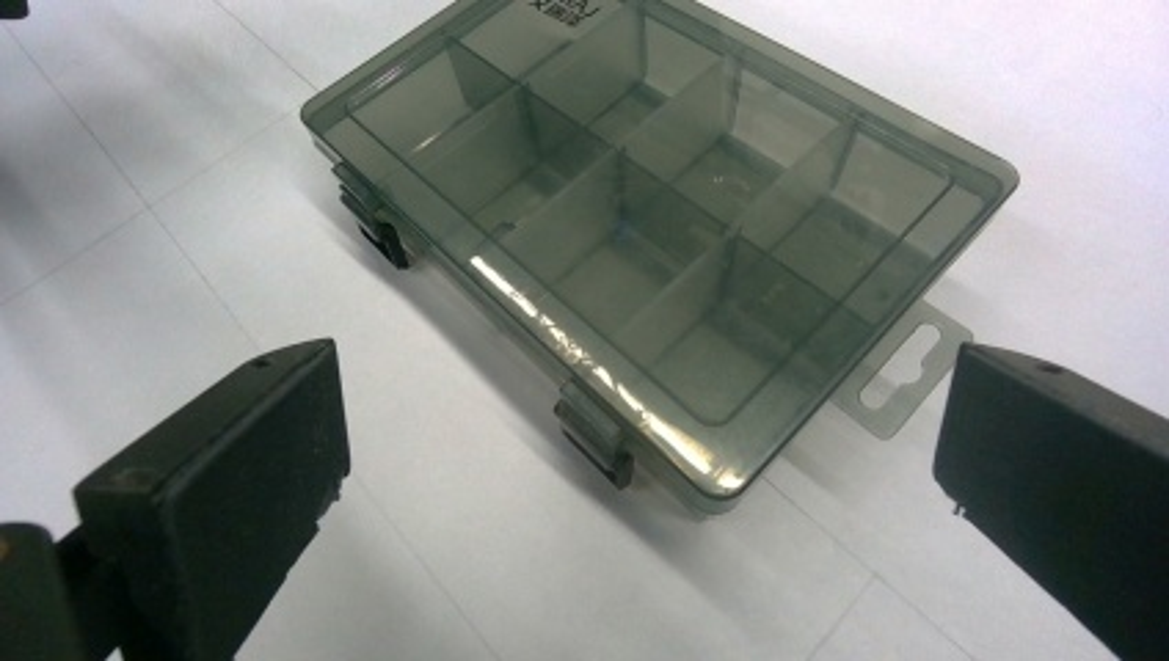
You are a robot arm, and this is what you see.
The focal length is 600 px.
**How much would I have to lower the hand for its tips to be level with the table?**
Approx. 88 mm

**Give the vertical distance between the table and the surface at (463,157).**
Approx. 31 mm

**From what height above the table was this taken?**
Approx. 191 mm

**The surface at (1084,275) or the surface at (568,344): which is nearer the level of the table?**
The surface at (1084,275)

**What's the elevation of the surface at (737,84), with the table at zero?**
Approx. 29 mm

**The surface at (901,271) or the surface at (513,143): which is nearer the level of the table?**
The surface at (513,143)

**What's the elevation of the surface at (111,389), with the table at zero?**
Approx. 0 mm

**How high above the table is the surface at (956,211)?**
Approx. 45 mm

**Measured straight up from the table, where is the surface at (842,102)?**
Approx. 41 mm

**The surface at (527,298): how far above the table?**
Approx. 46 mm

